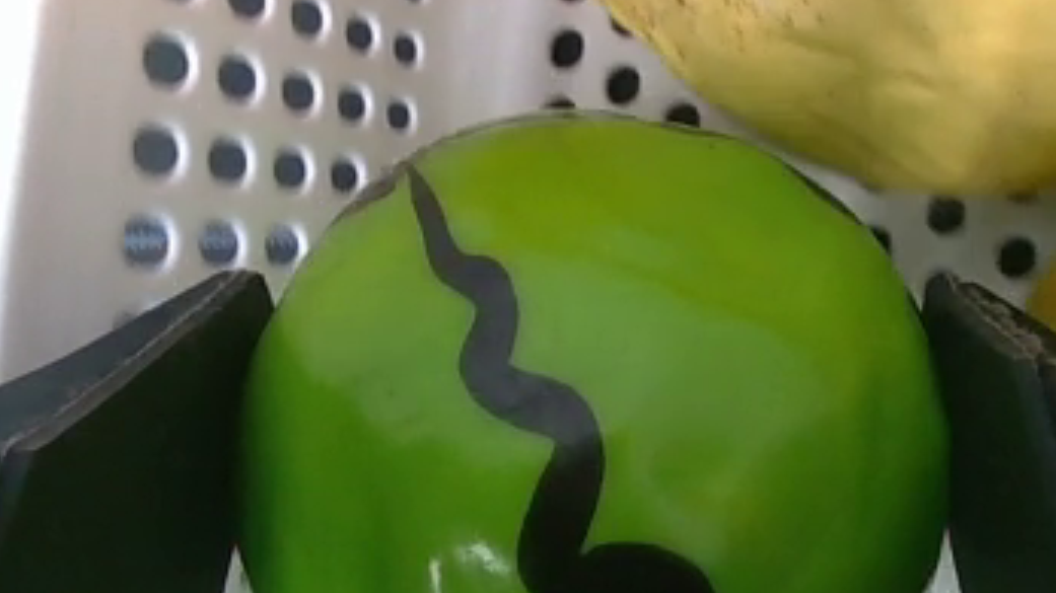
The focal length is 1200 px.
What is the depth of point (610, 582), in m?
0.102
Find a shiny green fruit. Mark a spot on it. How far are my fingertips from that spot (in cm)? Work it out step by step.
Where the fingertips would meet: at (593, 319), depth ~ 14.9 cm
Shiny green fruit: at (594, 509), depth ~ 10.2 cm
Forward = object depth - fingertip depth = 10.2 - 14.9 = -4.7 cm
Right of the fingertips ~ 0.1 cm
Down from the fingertips ~ 1.1 cm
Distance = sqrt(forward**2 + right**2 + down**2) = sqrt((-4.7)**2 + 0.1**2 + 1.1**2) = 4.8 cm
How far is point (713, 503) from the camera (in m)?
0.104
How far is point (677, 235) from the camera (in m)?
0.115
